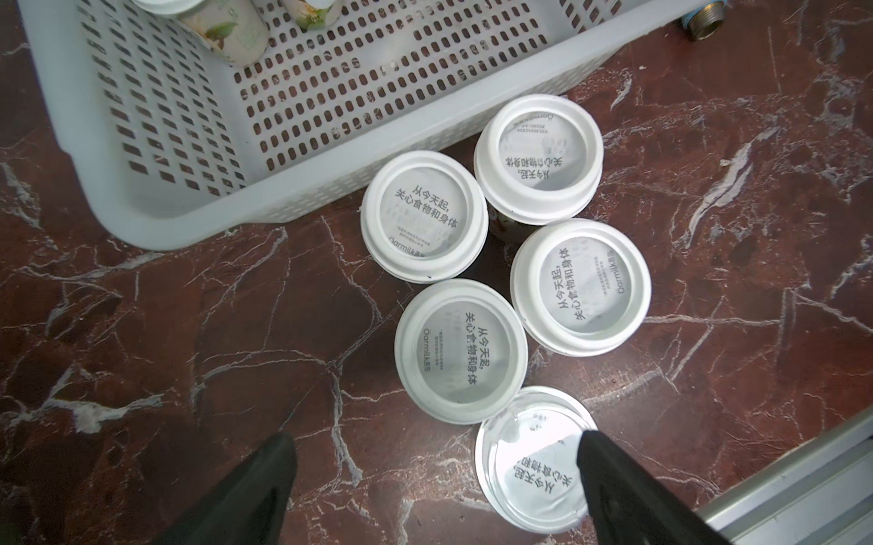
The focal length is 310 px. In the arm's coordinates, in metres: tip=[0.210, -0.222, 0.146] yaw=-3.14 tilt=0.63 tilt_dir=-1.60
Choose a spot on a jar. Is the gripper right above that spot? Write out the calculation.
Jar: pixel (538, 157)
Going straight down, the gripper lands at: (433, 396)
Error right in the image ~ 0.063 m
Error up in the image ~ 0.128 m
Image right, in the arm's axes = (cos(yaw), sin(yaw)) = (cos(-3.14), sin(-3.14)) = (-1.000, -0.002)
Image up, in the arm's axes = (-sin(yaw), cos(yaw)) = (0.002, -1.000)
Move = error right * image right + error up * image up = 0.063 * (-1.000, -0.002) + 0.128 * (0.002, -1.000) = (-0.063, -0.128) m
Goal = tip + move = (0.210, -0.222) + (-0.063, -0.128) = (0.147, -0.350) m
Distance to move = sqrt((-0.063)**2 + (-0.128)**2) = 0.143 m
Lined up (within 0.02 m)? 0.143 >= 0.02, so no
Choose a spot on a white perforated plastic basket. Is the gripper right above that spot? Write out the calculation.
White perforated plastic basket: pixel (177, 129)
Going straight down, the gripper lands at: (433, 396)
Error right in the image ~ -0.165 m
Error up in the image ~ 0.151 m
Image right, in the arm's axes = (cos(yaw), sin(yaw)) = (cos(-3.14), sin(-3.14)) = (-1.000, -0.002)
Image up, in the arm's axes = (-sin(yaw), cos(yaw)) = (0.002, -1.000)
Move = error right * image right + error up * image up = -0.165 * (-1.000, -0.002) + 0.151 * (0.002, -1.000) = (0.165, -0.151) m
Goal = tip + move = (0.210, -0.222) + (0.165, -0.151) = (0.375, -0.373) m
Distance to move = sqrt(0.165**2 + (-0.151)**2) = 0.224 m
Lined up (within 0.02 m)? 0.224 >= 0.02, so no
